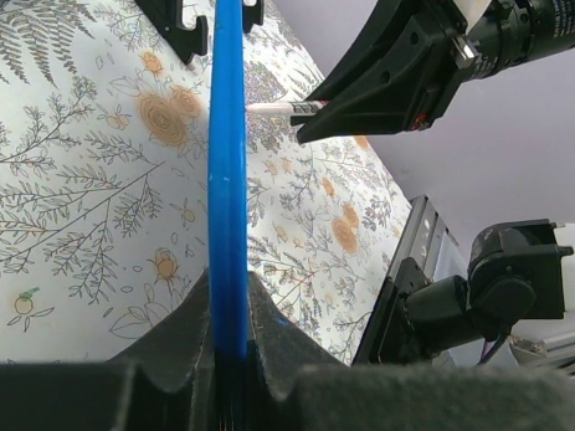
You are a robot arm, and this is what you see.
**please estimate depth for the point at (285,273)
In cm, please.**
37.2 cm

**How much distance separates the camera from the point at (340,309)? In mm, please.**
413 mm

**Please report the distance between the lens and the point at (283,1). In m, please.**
0.698 m

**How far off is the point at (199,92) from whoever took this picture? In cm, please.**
39.9 cm

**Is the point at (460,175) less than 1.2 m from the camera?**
yes

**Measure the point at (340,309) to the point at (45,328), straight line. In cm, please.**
25.9 cm

